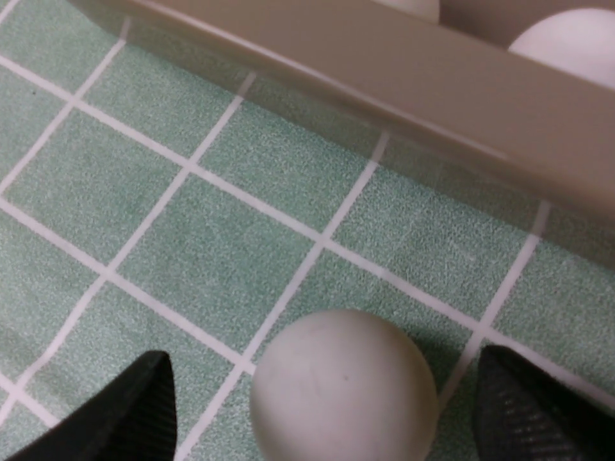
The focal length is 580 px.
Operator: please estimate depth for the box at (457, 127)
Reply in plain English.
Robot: The scene depth at the box at (457, 127) is 4.3 in.
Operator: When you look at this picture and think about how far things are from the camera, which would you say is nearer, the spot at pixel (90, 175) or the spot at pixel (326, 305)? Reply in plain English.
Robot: Of the spot at pixel (90, 175) and the spot at pixel (326, 305), the camera is closer to the spot at pixel (326, 305).
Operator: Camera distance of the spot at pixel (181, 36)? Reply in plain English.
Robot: In camera coordinates, the spot at pixel (181, 36) has a depth of 5.3 in.
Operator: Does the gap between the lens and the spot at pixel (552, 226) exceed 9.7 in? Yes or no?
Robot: no
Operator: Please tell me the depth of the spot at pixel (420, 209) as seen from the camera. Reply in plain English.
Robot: The range from the camera to the spot at pixel (420, 209) is 6.2 in.
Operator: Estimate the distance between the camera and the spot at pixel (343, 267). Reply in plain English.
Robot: The distance from the camera to the spot at pixel (343, 267) comes out to 6.1 in.
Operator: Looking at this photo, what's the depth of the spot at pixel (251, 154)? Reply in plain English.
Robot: Looking through the camera, the spot at pixel (251, 154) is about 6.7 in away.
